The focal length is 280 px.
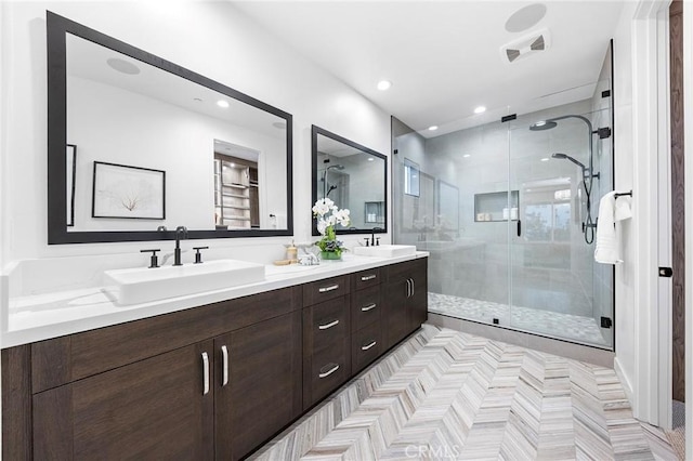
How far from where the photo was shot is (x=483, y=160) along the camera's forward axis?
11.2ft

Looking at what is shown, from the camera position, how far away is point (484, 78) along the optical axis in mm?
2666

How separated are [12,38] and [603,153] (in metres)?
3.77

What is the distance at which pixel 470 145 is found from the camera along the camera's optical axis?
3535mm

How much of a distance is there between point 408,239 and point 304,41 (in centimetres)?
238

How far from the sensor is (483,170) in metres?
3.41

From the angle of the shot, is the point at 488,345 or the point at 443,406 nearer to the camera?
the point at 443,406

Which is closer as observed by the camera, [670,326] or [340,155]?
[670,326]

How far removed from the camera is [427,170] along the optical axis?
3.78 metres

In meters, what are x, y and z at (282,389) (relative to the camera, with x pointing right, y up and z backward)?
(-0.33, -0.81, -1.44)

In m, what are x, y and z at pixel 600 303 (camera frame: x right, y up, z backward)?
(2.29, -0.66, -2.55)

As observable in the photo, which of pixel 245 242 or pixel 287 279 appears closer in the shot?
pixel 287 279

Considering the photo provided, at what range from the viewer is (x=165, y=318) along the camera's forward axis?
39.7 inches

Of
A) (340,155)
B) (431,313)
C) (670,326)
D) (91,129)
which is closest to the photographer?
(91,129)

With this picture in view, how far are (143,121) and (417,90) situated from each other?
2447 millimetres

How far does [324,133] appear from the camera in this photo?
2.45 meters

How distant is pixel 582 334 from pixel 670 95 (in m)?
1.94

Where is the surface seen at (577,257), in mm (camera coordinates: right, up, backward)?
(2334, -268, -2857)

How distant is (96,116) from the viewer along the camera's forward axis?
4.12 ft

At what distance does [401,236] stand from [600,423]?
229 cm

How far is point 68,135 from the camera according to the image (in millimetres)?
1173

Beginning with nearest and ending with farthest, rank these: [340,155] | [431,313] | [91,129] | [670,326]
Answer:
1. [91,129]
2. [670,326]
3. [340,155]
4. [431,313]

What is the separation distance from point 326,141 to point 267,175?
73cm
